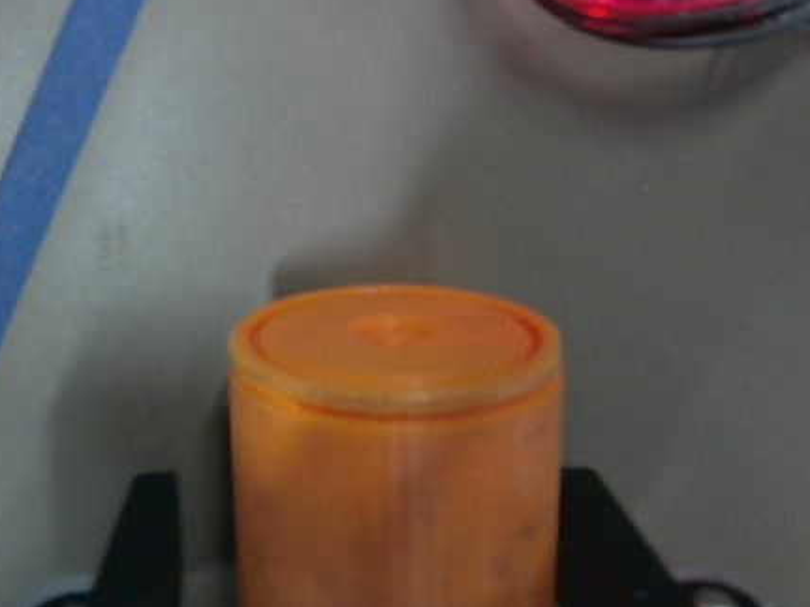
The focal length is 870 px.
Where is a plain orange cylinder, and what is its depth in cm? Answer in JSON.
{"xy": [397, 410], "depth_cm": 10.2}
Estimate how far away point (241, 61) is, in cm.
13.6
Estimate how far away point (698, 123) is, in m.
0.139
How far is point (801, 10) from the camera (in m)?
0.122
